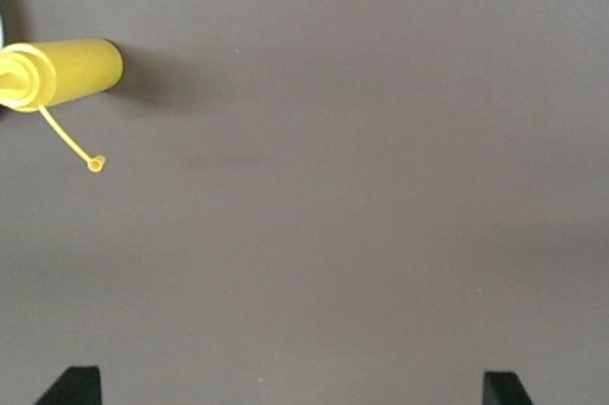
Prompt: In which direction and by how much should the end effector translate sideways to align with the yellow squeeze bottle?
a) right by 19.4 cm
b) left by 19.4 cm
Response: b)

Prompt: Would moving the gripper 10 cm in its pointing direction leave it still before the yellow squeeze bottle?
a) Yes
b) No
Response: a)

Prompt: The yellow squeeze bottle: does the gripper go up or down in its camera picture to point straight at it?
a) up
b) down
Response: a)

